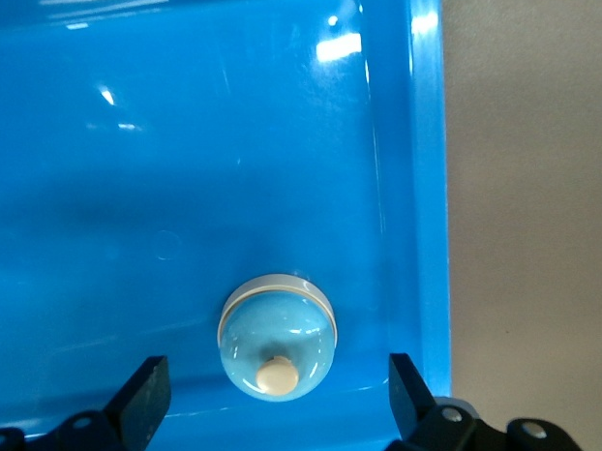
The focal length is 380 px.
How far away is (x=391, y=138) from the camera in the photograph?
0.562ft

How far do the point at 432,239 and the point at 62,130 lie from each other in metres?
0.180

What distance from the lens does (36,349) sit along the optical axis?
209 millimetres

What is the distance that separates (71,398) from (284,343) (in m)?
0.143

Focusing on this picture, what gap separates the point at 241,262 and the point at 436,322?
103mm

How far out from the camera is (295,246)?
7.77 inches

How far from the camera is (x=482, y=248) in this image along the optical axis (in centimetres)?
20.5

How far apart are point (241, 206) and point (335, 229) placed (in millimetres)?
50

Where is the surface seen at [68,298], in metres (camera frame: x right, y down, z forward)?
(-0.126, 0.039, 0.201)

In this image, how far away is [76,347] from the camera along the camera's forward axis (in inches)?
8.27

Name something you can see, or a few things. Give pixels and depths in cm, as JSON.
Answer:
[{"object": "pale blue bell", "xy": [277, 338], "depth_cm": 17.4}]

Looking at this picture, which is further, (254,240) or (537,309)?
(537,309)

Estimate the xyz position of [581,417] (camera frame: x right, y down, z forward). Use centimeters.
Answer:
(18.2, 12.5, 24.1)

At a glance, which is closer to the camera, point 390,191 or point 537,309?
point 390,191

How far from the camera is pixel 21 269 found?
7.69 inches

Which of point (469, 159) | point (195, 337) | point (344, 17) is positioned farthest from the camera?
point (195, 337)

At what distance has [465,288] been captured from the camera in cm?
21.1

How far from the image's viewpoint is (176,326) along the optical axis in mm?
209
